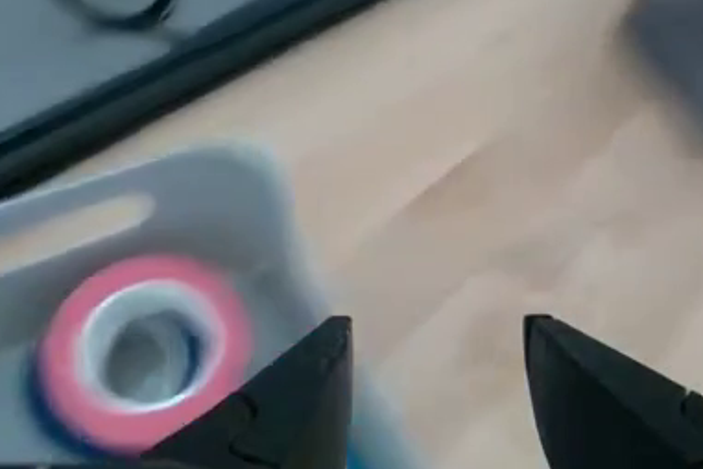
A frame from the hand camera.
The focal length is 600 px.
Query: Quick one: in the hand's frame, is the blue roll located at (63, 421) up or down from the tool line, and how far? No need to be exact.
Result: 0.06m down
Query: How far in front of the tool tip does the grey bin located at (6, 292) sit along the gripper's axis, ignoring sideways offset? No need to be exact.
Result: 0.08m
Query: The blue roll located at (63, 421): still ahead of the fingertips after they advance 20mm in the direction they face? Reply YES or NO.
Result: YES
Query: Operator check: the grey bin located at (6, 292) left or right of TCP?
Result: left
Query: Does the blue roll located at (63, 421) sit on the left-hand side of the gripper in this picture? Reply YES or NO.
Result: YES
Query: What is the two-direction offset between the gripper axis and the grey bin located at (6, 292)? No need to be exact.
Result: 0.13m left, 0.03m down
